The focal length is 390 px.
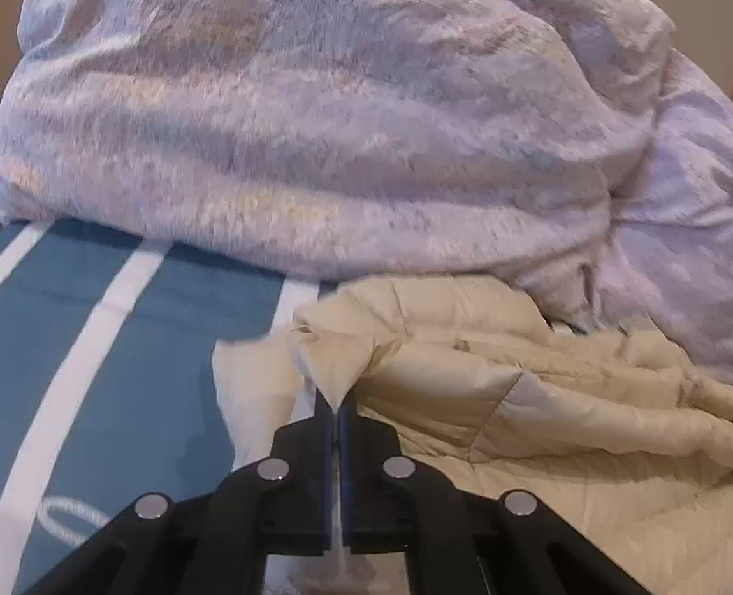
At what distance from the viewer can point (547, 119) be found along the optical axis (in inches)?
10.40

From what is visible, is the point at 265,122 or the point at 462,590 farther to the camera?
the point at 265,122

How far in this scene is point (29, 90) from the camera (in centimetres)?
20.8

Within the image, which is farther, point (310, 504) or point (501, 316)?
point (501, 316)

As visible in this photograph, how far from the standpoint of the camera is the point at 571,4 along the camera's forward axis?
0.714ft

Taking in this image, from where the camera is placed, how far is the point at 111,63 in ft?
0.708

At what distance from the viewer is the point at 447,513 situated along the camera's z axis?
67mm

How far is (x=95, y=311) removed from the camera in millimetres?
237

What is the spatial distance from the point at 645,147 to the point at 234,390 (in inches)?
17.02

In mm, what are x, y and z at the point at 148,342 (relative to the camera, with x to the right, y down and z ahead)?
(-147, 31, 237)

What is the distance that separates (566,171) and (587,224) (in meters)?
0.071

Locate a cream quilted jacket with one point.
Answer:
[560, 422]

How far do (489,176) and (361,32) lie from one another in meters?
0.148

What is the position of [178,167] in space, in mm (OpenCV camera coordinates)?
(-142, -99, 263)

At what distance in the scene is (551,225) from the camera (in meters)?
0.322

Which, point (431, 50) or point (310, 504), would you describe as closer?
point (310, 504)

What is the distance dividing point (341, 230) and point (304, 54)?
0.454ft

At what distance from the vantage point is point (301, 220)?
0.958ft
